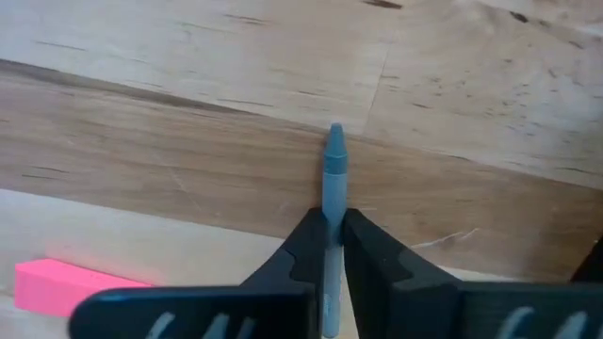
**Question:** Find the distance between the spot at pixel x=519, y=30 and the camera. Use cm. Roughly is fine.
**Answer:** It's roughly 8 cm from the lens.

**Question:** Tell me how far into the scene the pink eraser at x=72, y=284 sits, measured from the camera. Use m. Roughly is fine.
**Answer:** Its depth is about 0.10 m.

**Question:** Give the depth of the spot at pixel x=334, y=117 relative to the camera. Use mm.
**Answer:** Looks like 87 mm.

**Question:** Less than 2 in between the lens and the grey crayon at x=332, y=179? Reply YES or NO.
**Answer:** NO

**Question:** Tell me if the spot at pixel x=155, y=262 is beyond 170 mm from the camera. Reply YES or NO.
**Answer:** NO

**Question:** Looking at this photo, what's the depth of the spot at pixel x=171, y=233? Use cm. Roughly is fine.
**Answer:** Depth: 10 cm.

